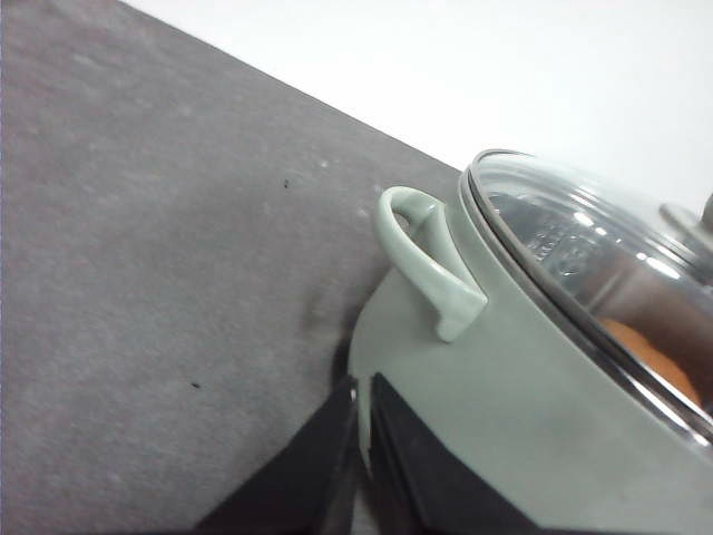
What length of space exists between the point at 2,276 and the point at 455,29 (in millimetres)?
593

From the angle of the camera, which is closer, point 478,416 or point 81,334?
point 478,416

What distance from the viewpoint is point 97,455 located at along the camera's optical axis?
205 millimetres

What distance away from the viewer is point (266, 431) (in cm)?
25.1

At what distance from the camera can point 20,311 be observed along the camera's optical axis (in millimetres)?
239

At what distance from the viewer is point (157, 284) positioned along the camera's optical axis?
0.961 feet

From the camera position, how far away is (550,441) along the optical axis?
168mm

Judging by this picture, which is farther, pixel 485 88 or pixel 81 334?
pixel 485 88

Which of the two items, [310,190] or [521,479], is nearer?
[521,479]

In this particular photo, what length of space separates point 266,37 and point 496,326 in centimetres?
61.0

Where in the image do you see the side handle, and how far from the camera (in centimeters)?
[429,262], 18.5 centimeters

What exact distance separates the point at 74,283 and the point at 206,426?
0.106m

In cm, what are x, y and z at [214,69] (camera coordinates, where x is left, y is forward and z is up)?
(18.7, 60.8, 23.6)

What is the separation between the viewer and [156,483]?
208 mm

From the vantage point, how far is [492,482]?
0.183 meters

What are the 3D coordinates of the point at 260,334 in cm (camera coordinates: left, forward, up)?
(6.6, 30.0, -4.0)

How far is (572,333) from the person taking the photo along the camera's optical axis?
16.3 cm

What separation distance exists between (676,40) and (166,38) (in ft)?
2.130
